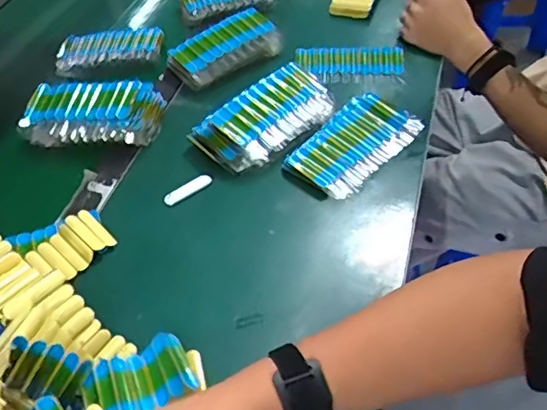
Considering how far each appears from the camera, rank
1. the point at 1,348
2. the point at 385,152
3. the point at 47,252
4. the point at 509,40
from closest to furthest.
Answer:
the point at 1,348 → the point at 47,252 → the point at 385,152 → the point at 509,40

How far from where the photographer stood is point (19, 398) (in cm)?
46.8

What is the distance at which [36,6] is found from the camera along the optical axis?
1.990 meters

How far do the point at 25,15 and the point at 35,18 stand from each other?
0.136ft

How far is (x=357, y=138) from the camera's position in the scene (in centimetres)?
65.5

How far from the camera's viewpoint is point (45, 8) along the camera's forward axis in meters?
2.011

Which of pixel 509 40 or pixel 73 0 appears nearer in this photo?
pixel 73 0

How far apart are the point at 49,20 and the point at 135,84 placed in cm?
166.2

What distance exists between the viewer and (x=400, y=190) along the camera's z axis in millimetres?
620

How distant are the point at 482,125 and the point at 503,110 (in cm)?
30.9

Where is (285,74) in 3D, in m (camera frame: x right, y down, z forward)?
(0.015, -0.172, 0.693)

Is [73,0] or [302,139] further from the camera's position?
[73,0]

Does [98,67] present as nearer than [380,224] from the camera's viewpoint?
No

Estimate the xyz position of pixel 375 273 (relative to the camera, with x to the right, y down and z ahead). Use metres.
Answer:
(0.111, 0.075, 0.594)

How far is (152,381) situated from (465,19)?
63.1 centimetres

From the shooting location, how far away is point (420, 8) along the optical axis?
2.538 ft

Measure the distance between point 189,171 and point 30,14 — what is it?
1.727 meters

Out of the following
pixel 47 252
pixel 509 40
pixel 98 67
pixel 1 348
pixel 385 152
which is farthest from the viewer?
pixel 509 40

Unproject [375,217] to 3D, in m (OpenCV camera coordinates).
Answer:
(0.114, 0.014, 0.604)

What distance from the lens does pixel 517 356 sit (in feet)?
1.345

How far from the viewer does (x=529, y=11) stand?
6.913 ft

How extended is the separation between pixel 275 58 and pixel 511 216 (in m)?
0.453

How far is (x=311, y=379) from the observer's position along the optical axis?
390mm
